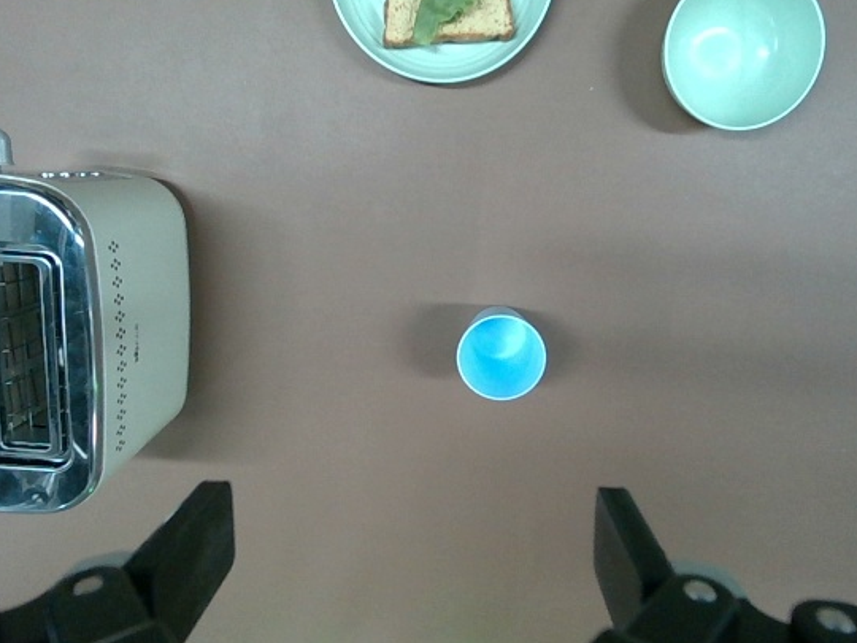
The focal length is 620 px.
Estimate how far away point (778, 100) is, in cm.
53.8
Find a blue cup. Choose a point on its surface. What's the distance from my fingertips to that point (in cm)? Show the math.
Where the fingertips would meet: pixel (415, 520), depth ≈ 16.4 cm
Blue cup: pixel (500, 353), depth ≈ 59.7 cm
Forward = object depth - fingertip depth = 59.7 - 16.4 = 43.3 cm
Right of the fingertips ≈ 5.5 cm
Down from the fingertips ≈ 0.1 cm
Straight-line distance = √(forward² + right² + down²) = √(43.3² + 5.5² + 0.1²) = 43.6 cm
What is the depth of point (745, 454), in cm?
64.2
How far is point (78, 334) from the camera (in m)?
0.432
